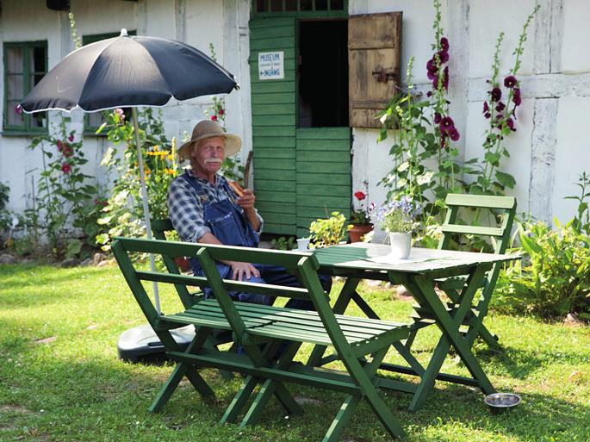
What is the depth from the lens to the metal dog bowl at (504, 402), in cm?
410.5
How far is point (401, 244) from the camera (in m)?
4.234
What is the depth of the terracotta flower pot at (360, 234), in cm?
784.4
